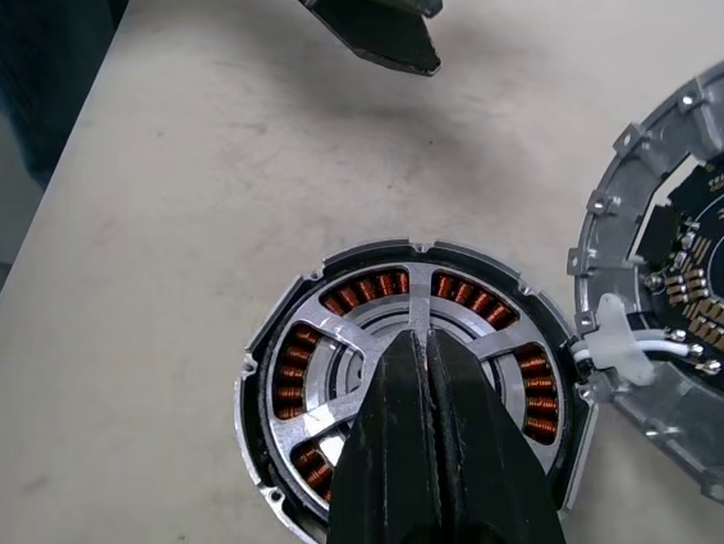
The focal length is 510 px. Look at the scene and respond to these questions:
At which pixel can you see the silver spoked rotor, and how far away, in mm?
(420, 302), 150 mm

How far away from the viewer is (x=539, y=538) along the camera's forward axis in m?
0.06

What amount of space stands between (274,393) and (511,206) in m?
0.13

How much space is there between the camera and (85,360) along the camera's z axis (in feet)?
0.54

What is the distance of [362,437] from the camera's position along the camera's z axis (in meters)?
0.07

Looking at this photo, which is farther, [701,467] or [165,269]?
[165,269]

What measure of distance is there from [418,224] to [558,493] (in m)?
0.11

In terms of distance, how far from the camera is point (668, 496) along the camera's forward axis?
14.1 centimetres

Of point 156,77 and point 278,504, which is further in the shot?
point 156,77

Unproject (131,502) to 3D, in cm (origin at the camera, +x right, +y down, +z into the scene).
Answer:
(-6.5, 6.5, 14.1)

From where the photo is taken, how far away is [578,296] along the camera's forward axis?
5.48 inches

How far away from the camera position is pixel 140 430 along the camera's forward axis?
0.501 ft

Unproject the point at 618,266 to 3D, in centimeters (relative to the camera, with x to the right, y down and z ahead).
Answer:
(6.7, -0.1, 13.0)

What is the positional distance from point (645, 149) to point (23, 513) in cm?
19.1

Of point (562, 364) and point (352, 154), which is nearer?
point (562, 364)

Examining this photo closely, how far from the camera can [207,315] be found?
0.18 metres

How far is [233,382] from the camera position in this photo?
16.2 centimetres

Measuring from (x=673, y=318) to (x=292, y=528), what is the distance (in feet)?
0.34
